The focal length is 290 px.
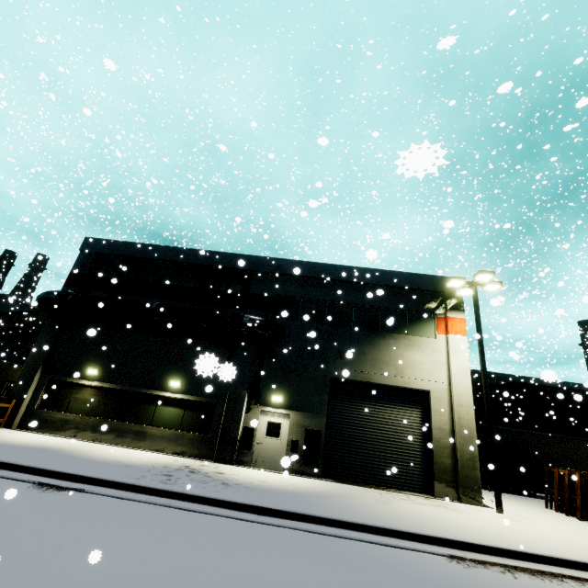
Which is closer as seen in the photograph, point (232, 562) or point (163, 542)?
point (232, 562)

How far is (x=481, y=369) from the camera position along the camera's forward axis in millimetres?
13328

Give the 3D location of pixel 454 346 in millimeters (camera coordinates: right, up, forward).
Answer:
(8384, -2763, 15375)

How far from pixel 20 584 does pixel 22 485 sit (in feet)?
16.3

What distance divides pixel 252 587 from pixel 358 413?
11017 millimetres

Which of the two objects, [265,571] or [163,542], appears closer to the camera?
[265,571]

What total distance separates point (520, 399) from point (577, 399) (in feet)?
70.2

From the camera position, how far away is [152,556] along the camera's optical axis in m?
4.95

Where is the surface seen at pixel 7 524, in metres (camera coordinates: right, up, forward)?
(-5.15, -4.14, 5.29)

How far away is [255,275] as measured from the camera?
56.7 ft

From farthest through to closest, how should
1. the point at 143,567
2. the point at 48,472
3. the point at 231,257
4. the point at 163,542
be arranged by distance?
the point at 231,257, the point at 48,472, the point at 163,542, the point at 143,567

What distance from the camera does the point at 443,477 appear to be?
13.3 meters

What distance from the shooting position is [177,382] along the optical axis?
49.1 ft

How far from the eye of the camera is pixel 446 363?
1526 cm

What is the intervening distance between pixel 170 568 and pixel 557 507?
17110mm

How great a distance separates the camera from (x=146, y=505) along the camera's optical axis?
7.23 meters

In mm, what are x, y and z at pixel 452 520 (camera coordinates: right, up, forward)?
(4902, -7005, 9094)

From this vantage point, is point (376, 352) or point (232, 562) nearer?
point (232, 562)

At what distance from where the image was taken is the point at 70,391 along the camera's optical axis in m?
15.2

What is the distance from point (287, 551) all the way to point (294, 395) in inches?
351

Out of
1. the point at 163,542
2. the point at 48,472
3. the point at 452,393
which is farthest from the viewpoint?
the point at 452,393

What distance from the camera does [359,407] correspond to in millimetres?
14773

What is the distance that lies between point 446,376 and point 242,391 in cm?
1043
